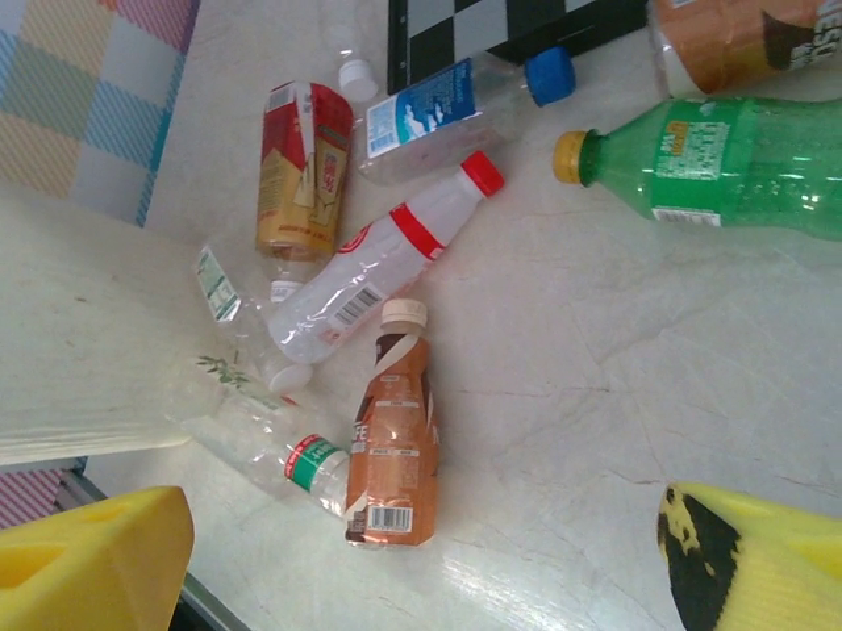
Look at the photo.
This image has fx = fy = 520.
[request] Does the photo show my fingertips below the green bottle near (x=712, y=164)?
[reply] Yes.
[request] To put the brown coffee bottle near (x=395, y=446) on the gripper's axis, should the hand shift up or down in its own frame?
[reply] Down.
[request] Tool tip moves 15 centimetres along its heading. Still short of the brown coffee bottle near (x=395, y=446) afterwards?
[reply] Yes.
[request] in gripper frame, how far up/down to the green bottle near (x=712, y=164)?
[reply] Up by 3.2 centimetres.
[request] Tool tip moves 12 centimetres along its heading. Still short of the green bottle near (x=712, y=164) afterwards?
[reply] Yes.
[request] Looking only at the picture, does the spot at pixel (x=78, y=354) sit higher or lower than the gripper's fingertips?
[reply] Higher.
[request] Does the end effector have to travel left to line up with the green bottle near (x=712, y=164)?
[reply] No.
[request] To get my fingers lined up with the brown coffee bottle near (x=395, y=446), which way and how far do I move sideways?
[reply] Left by 1.5 centimetres.
